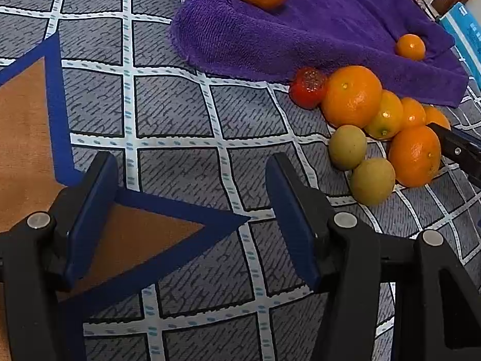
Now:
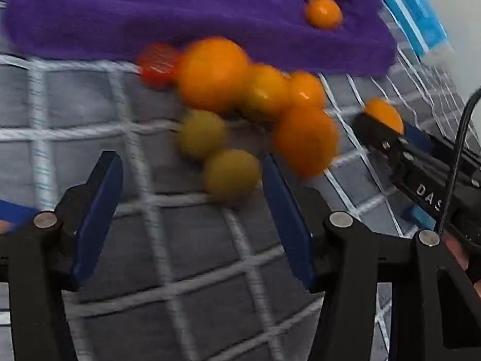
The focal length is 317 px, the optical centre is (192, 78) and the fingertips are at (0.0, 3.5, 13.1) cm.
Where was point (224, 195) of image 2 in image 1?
[368, 198]
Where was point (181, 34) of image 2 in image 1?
[324, 60]
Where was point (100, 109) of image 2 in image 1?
[266, 122]
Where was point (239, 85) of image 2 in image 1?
[374, 106]
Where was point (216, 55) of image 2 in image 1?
[358, 79]
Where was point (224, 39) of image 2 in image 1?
[361, 66]
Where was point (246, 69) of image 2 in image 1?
[380, 92]
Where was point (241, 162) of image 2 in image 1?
[383, 170]
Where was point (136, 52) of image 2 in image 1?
[286, 73]
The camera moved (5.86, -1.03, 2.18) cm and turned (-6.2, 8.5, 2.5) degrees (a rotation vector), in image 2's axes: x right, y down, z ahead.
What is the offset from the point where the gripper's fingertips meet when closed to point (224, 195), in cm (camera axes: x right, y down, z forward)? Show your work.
Same point in image 1: (368, 198)
Lens distortion: too large to triangulate
Depth ≈ 13.3 cm
Right of the camera ≈ 1.4 cm
Down from the camera ≈ 5.2 cm
From the fingertips = (right, down, depth) − fingertips = (1.4, 5.2, 13.3) − (0.0, 3.5, 13.1) = (1.4, 1.7, 0.2) cm
Between the fingers? maybe
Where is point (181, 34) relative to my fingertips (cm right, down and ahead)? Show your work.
Same point in image 1: (324, 60)
Lens distortion: too large to triangulate
Depth ≈ 16.4 cm
Right of the camera = (x − centre x) × depth / focal length = (181 − 192) × 16.4 / 317 = -0.6 cm
Down from the camera = (y − centre y) × depth / focal length = (34 − 78) × 16.4 / 317 = -2.3 cm
From the fingertips = (right, down, depth) − fingertips = (-0.6, -2.3, 16.4) − (0.0, 3.5, 13.1) = (-0.6, -5.8, 3.3) cm
Between the fingers? no
